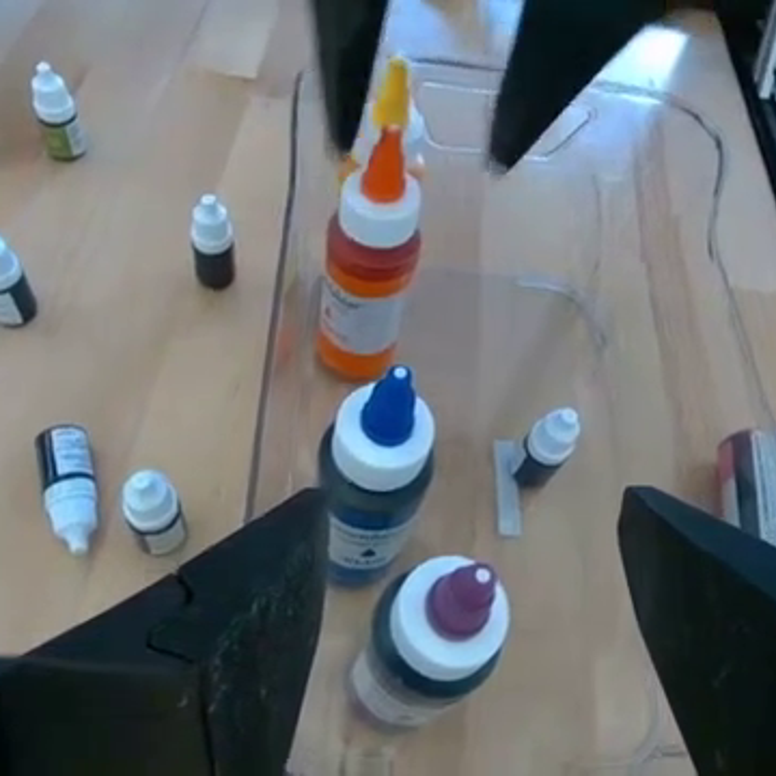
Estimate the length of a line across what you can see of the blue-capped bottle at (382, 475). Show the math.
True size ≈ 3.3 cm
Endpoints: (320, 475), (432, 475)
Apparent size = 432 − 320 = 112 px
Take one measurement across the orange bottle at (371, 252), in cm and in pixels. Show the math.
True size ≈ 3.4 cm
Endpoints: (325, 248), (418, 257)
Apparent size = √((418 − 325)² + (257 − 248)²) = 93 px
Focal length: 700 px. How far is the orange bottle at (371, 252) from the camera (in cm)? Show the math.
Distance = focal length × true size / apparent size = 700 × 3.4 / 93 = 25.6 cm
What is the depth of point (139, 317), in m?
0.317
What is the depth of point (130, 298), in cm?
32.2
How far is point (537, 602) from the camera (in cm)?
27.4
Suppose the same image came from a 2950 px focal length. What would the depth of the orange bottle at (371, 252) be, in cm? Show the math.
Distance = focal length × true size / apparent size = 2950 × 3.4 / 93 = 107.8 cm
